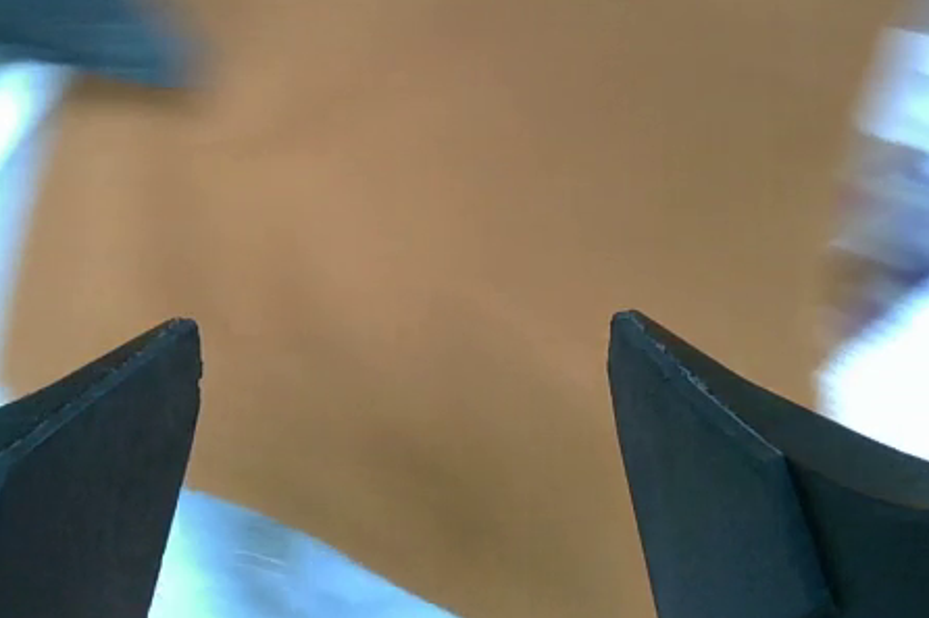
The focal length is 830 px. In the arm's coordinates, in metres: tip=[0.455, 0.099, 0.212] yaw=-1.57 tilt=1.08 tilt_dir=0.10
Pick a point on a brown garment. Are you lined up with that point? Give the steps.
Brown garment: pixel (450, 34)
Going straight down, the gripper lands at: (487, 358)
Offset right in the image ≈ -0.009 m
Offset up in the image ≈ 0.110 m
Image right, in the arm's axes = (cos(yaw), sin(yaw)) = (cos(-1.57), sin(-1.57)) = (0.001, -1.000)
Image up, in the arm's axes = (-sin(yaw), cos(yaw)) = (1.000, 0.001)
Move = offset right × image right + offset up × image up = -0.009 × (0.001, -1.000) + 0.110 × (1.000, 0.001) = (0.110, 0.009) m
Goal = tip + move = (0.455, 0.099) + (0.110, 0.009) = (0.565, 0.108) m
Length of the move = √(0.110² + 0.009²) = 0.110 m
Lined up (within 0.02 m)? 0.110 ≥ 0.02, so no
